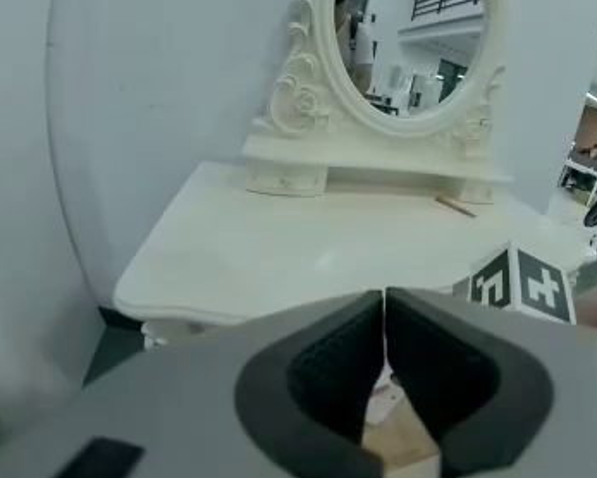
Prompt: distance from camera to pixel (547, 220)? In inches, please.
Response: 21.5

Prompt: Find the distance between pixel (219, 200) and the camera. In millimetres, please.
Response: 529

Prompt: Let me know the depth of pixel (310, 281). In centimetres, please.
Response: 37.9

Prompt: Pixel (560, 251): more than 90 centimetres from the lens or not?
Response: No.

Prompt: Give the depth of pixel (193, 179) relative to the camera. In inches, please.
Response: 23.0

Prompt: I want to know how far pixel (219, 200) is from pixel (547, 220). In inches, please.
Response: 34.4

